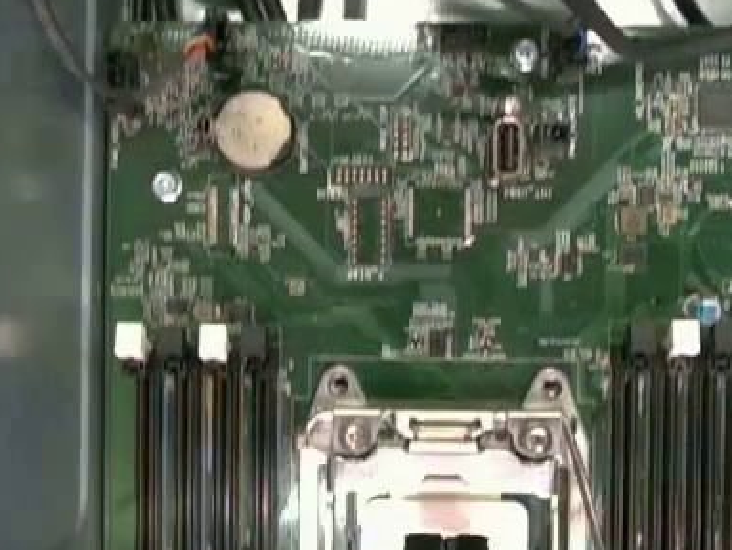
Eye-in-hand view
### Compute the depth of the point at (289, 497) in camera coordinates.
201 mm

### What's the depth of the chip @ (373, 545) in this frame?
192 mm

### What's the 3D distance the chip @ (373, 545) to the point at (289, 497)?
26 mm

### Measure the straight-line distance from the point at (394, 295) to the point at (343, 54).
65 mm

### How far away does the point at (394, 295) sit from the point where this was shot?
200 mm

